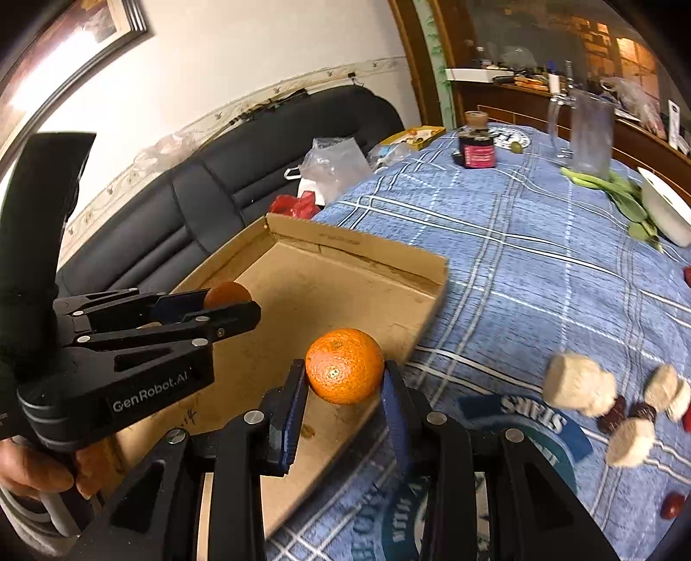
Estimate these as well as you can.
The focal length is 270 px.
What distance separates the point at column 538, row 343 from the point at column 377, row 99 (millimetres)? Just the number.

1268

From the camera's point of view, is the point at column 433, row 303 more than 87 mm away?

yes

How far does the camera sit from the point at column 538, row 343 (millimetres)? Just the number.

146

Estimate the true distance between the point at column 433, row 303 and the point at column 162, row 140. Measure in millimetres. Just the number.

1074

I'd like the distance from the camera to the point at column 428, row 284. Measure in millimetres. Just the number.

195

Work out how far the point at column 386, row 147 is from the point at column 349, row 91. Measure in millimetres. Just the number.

378

